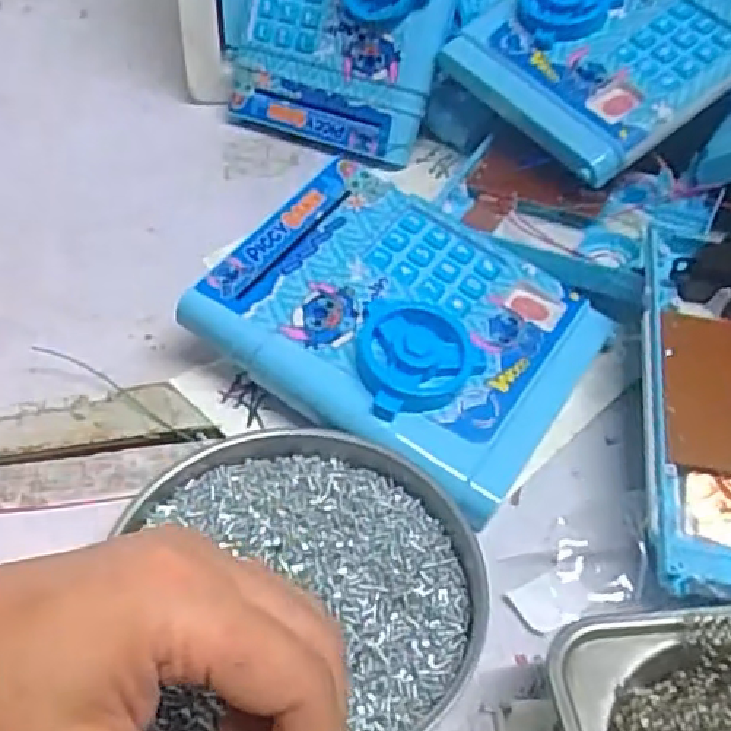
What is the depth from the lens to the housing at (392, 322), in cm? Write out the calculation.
Edges: (246, 236), (551, 429)
Physical span across the line of sight ~ 16.5 cm
Apparent span = sqrt((551 - 246)**2 + (429 - 236)**2) = 361 px
Focal length ~ 830 px
Depth = focal length * physical span / apparent span = 830 * 16.5 / 361 = 37.9 cm
